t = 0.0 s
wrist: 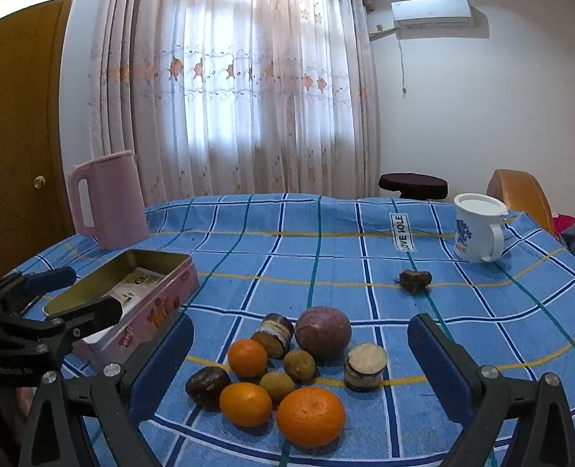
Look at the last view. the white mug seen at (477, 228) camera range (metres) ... 0.324
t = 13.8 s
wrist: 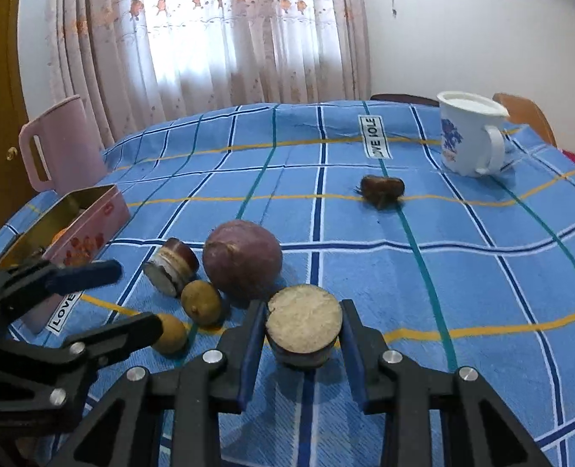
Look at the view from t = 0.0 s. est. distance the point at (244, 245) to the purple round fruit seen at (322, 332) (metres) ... 0.300
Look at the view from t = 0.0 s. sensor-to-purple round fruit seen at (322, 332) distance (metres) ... 0.206
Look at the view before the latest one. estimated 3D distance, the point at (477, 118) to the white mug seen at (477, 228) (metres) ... 2.217
